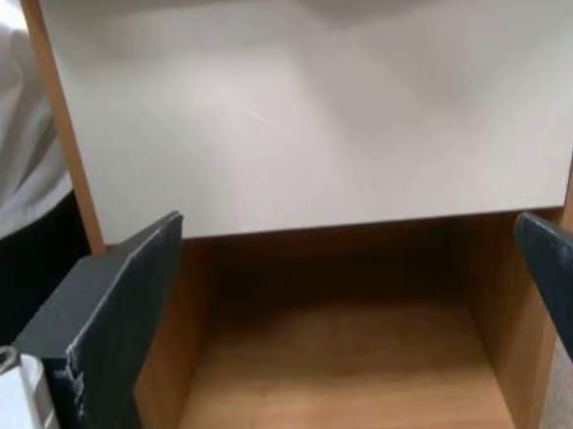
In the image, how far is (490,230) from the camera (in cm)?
44.2

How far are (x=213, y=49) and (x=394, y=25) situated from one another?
119 mm

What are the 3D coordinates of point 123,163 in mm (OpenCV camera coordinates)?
(-120, -29, 304)

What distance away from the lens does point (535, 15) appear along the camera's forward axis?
24.2 centimetres

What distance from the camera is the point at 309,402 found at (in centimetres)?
46.3

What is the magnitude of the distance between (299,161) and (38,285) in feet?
0.798

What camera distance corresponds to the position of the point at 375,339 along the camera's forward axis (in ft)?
1.681

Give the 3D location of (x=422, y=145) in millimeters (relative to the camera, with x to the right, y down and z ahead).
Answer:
(97, -37, 279)

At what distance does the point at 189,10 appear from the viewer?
26.0 centimetres

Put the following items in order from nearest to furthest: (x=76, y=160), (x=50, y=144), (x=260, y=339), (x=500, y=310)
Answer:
1. (x=76, y=160)
2. (x=50, y=144)
3. (x=500, y=310)
4. (x=260, y=339)

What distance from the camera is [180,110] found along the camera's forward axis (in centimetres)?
28.5

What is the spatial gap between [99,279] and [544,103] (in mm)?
284

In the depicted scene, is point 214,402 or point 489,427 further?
point 214,402

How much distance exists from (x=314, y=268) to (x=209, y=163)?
367 millimetres

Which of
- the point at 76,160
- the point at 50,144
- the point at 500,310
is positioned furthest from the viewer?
the point at 500,310

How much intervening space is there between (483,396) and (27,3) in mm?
492

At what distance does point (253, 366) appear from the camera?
1.681ft

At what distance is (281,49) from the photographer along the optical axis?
26.4 centimetres

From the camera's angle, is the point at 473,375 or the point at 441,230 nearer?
the point at 473,375

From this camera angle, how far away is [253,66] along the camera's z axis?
270 millimetres

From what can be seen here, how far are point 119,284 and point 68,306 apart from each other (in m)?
0.011

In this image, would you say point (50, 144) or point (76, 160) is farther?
point (50, 144)

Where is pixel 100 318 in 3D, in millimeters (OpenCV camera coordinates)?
(-38, 16, 86)
